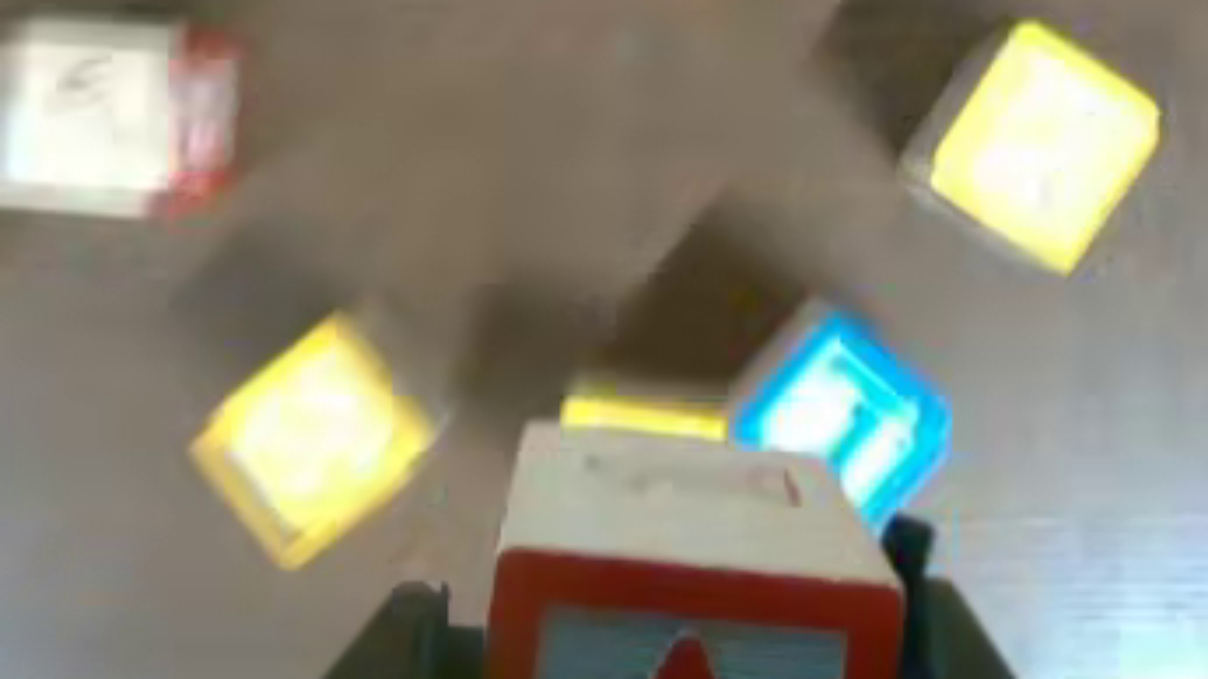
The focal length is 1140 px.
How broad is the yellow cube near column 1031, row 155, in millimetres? Around 34 millimeters
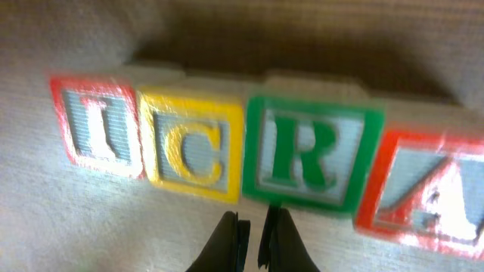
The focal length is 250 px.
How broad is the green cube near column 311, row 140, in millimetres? Around 29 millimeters
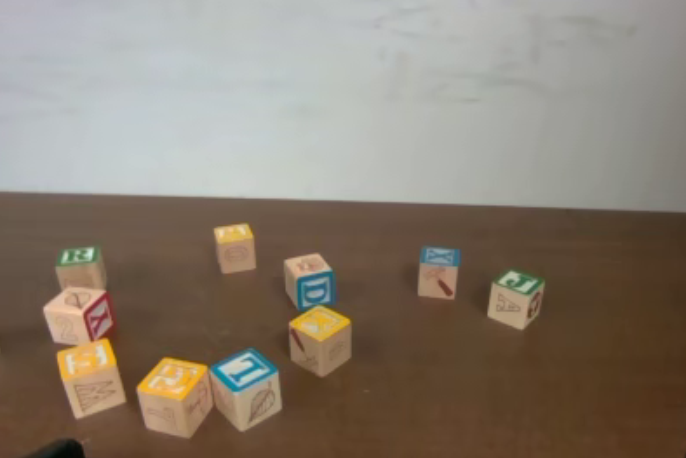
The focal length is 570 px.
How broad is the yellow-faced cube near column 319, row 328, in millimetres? Around 40 millimeters
